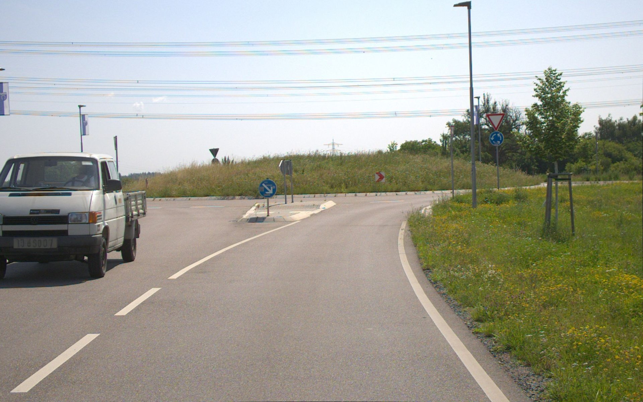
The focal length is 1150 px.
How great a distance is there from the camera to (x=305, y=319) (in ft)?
40.1

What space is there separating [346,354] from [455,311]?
3.04 meters

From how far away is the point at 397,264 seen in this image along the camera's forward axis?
19135 millimetres

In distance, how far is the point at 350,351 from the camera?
994cm

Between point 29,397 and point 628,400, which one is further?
point 29,397

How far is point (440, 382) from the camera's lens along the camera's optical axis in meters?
8.47

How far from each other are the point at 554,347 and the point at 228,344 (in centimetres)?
294

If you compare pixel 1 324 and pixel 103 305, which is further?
pixel 103 305

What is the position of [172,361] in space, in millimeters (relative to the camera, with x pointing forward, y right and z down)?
(9494, -1211, 1351)

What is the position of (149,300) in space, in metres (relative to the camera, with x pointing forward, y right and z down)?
(14.14, -2.09, 1.26)

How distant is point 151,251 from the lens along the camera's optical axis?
23.0 m

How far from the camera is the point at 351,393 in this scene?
7.97 metres

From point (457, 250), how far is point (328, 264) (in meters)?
2.21

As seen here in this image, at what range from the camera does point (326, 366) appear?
9.18 metres

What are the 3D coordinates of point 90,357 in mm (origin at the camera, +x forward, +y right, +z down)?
(9648, -1924, 1339)

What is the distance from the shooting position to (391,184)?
190ft

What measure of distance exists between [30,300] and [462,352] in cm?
664

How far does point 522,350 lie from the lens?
9.78m

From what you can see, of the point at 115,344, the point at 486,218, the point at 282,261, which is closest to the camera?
the point at 115,344

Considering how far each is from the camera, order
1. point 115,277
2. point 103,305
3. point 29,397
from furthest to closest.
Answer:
1. point 115,277
2. point 103,305
3. point 29,397

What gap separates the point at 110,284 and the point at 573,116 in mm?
17356

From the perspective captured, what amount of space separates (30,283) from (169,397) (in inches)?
361

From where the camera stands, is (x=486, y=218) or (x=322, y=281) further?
(x=486, y=218)
